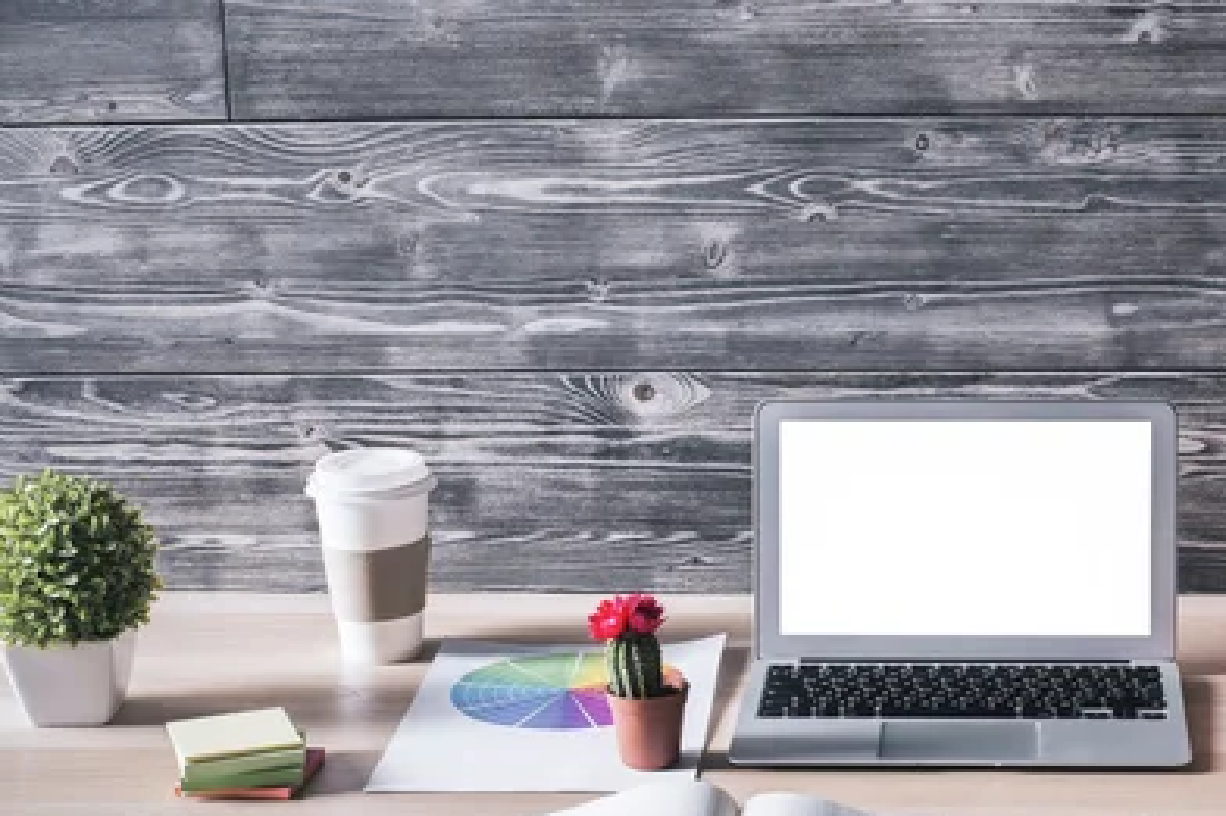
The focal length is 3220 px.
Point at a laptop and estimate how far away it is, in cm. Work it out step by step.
Location: (964, 586)
Edge pixels: (758, 592), (1174, 583)
Apparent size = √((1174 − 758)² + (592 − 583)²) = 416 px
Physical size ≈ 28.8 cm
Distance = focal length × physical size / apparent size = 3220 × 28.8 / 416 = 222.9 cm
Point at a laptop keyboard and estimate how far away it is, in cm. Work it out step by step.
Location: (964, 692)
Edge pixels: (764, 692), (1165, 692)
Apparent size = 1165 − 764 = 401 px
Physical size ≈ 26.9 cm
Distance = focal length × physical size / apparent size = 3220 × 26.9 / 401 = 216.0 cm
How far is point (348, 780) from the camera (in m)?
2.059
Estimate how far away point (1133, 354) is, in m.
2.356
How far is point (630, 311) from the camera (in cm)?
235.4
